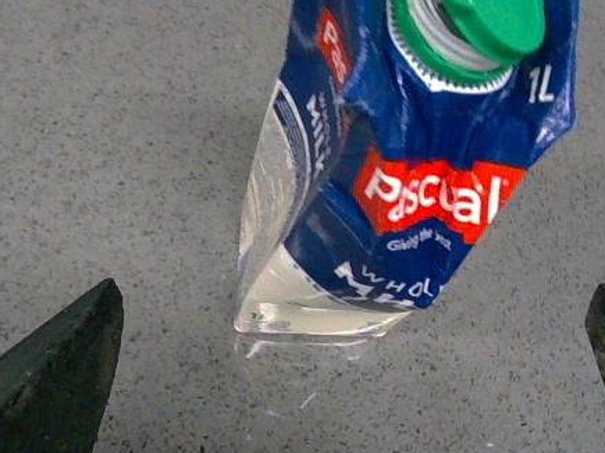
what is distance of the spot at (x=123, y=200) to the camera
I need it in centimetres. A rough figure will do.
28 cm, roughly.

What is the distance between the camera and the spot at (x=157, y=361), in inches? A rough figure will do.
That's 10 in.

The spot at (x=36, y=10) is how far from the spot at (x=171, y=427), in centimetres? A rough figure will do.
Around 26 cm, point to point.

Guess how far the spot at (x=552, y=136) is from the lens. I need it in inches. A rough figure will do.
Around 4 in.

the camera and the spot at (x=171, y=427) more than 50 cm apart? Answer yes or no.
No.

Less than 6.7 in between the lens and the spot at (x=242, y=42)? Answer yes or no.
No.

